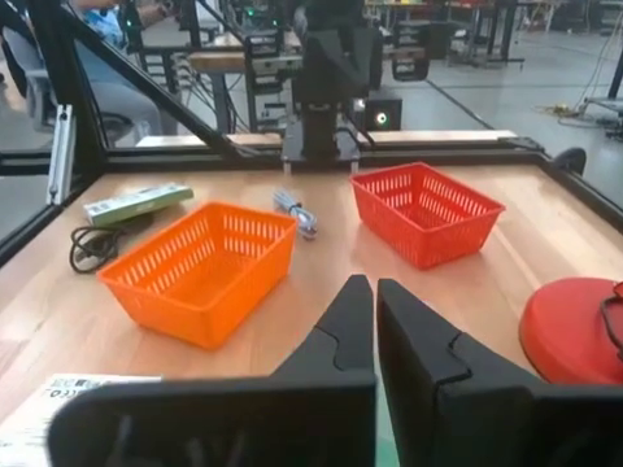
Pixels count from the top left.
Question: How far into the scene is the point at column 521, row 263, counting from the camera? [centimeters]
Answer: 44.3

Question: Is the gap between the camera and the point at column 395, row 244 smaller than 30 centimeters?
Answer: No

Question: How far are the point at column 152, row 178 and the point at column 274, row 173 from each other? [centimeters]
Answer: 18.7

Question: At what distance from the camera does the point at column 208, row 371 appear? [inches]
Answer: 13.2

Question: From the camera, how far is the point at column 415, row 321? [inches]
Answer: 3.1

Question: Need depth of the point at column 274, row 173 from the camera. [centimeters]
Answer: 68.7

